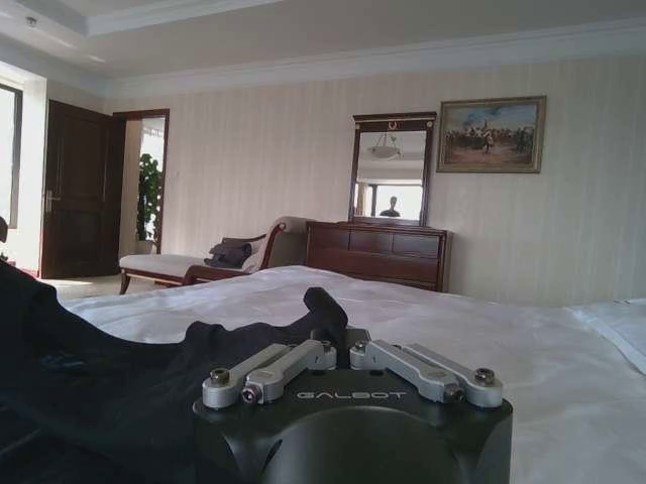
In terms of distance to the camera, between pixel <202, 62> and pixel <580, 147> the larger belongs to pixel <202, 62>.
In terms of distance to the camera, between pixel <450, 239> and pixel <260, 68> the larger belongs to pixel <260, 68>.
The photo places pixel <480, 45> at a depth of 3.27 metres.
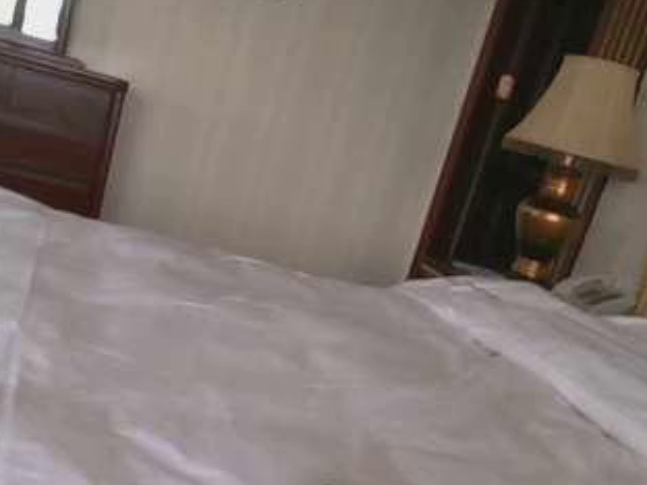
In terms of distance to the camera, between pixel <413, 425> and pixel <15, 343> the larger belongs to pixel <413, 425>.
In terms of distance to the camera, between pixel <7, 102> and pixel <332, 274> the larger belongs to pixel <332, 274>.
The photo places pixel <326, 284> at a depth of 1.71 metres.
